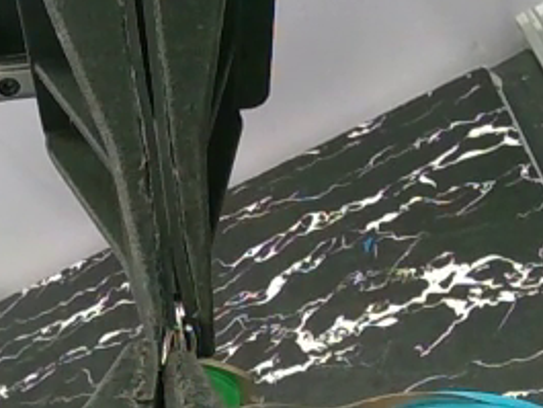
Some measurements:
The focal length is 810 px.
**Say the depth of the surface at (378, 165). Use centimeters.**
roughly 77 cm

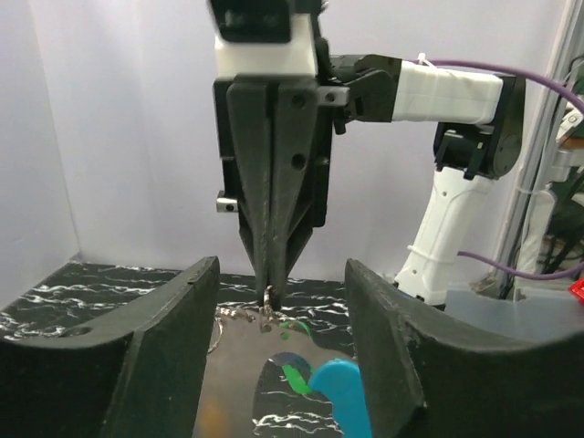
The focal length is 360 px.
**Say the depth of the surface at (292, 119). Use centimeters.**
roughly 20 cm

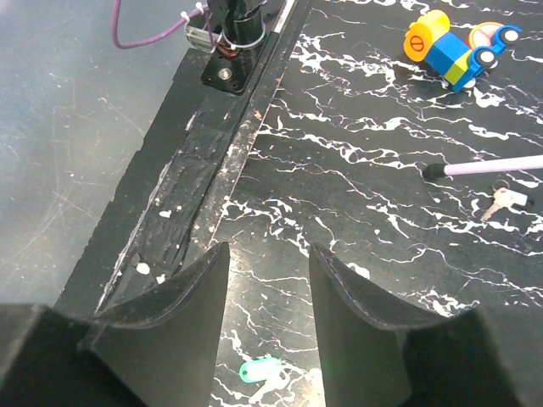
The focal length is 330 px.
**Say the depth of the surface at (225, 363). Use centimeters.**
roughly 39 cm

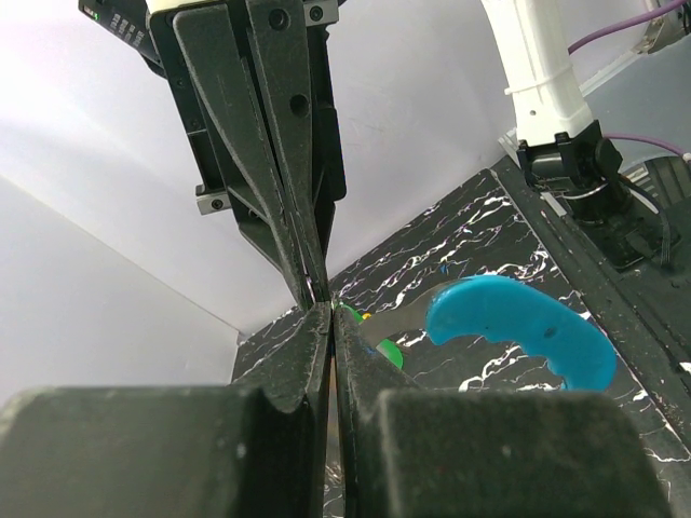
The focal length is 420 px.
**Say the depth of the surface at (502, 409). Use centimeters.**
roughly 3 cm

